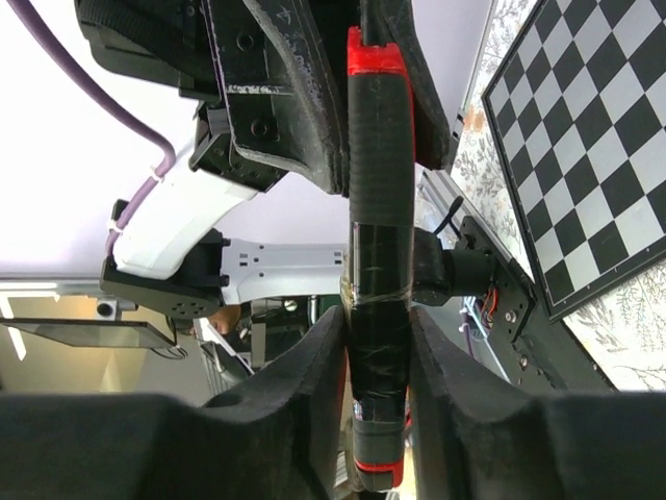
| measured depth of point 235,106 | 16.8 cm |
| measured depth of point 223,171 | 32.3 cm |
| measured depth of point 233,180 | 33.2 cm |
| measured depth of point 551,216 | 43.5 cm |
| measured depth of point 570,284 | 40.6 cm |
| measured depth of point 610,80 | 35.8 cm |
